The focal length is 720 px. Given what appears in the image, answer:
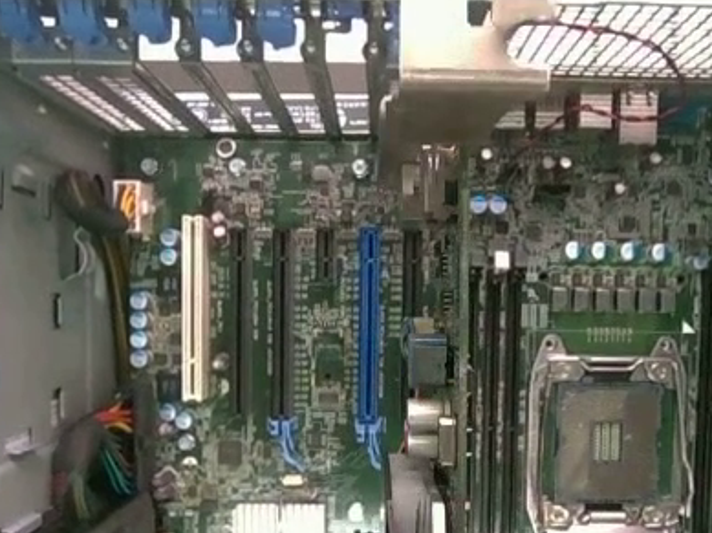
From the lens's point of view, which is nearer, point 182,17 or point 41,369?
point 182,17

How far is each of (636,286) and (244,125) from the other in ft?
0.65

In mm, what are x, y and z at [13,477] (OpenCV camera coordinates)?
(-122, 75, 253)

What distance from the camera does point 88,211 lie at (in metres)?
0.29

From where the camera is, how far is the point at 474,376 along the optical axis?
1.117 ft

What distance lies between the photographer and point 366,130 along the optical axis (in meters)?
0.34

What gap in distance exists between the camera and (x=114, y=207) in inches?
12.64

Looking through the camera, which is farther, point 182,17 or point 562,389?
point 562,389

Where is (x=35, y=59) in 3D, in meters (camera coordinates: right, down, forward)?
(-0.104, -0.067, 0.246)

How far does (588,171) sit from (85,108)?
0.23m

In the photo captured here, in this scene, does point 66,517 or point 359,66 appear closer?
point 359,66

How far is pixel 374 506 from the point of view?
1.113ft

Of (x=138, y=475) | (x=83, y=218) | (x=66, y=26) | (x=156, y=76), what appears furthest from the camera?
(x=138, y=475)

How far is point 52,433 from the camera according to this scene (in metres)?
0.28

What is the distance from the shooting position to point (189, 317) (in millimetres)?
335

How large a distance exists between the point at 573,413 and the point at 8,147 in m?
0.26

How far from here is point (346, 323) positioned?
1.135 feet

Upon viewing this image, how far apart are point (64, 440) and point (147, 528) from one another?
0.06 metres

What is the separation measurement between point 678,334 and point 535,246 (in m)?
0.08

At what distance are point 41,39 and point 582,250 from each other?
0.24m

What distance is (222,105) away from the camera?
0.30 meters

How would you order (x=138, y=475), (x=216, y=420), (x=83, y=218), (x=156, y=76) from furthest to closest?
(x=216, y=420) → (x=138, y=475) → (x=83, y=218) → (x=156, y=76)

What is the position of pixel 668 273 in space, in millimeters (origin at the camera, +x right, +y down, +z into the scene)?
(151, 4, 341)
